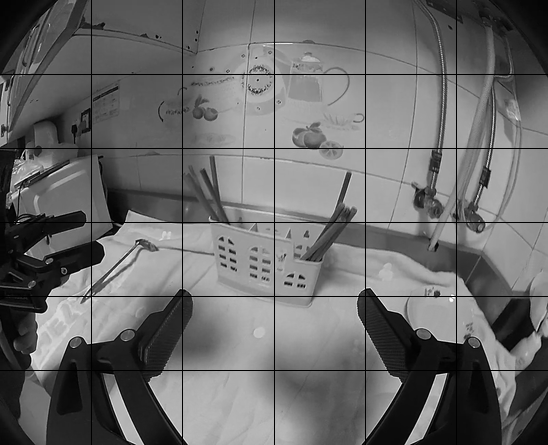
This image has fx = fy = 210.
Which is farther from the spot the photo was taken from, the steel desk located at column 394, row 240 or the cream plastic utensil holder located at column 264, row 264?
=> steel desk
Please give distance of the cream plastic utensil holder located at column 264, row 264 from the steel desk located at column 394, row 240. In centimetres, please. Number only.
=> 27.9
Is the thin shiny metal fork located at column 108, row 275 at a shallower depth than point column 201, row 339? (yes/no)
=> No
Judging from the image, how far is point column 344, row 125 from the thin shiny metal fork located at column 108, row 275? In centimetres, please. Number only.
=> 57.6
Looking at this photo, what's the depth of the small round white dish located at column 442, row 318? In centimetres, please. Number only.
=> 30.8
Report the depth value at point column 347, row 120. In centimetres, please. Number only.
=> 33.2
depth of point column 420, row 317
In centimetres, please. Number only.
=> 32.1
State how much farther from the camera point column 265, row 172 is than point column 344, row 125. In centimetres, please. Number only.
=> 8.3
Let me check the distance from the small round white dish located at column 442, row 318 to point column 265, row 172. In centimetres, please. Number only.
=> 49.2
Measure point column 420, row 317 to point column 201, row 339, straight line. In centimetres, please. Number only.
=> 40.8
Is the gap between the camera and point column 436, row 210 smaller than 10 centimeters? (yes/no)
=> No
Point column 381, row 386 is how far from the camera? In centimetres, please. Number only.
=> 22.2
